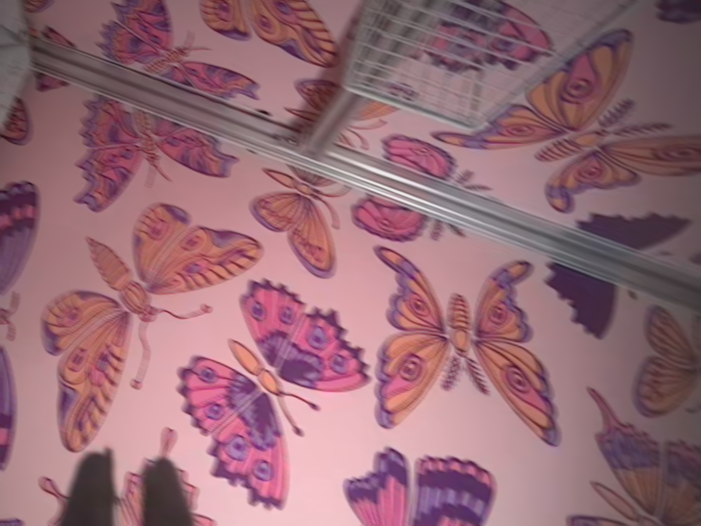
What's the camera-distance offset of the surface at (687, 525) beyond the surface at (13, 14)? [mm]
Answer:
343 millimetres
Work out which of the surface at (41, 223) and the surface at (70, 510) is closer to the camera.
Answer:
the surface at (70, 510)
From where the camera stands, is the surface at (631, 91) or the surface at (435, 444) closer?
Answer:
the surface at (631, 91)
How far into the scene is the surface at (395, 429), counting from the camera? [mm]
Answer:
836 millimetres
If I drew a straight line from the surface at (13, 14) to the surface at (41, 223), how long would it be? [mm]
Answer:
256 millimetres
